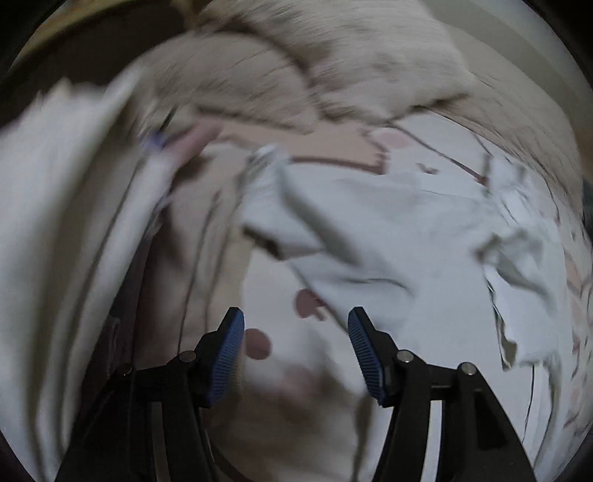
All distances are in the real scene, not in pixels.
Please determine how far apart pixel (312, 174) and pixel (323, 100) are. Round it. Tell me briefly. Pixel (312, 174) and pixel (323, 100) are 13 centimetres apart.
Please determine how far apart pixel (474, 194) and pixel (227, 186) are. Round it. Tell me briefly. Pixel (474, 194) and pixel (227, 186) are 31 centimetres apart.
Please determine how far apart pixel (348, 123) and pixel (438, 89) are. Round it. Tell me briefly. Pixel (348, 123) and pixel (438, 89) are 21 centimetres apart.
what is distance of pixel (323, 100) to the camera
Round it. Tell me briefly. Along the camera's viewing axis, pixel (323, 100) is 26 centimetres out.
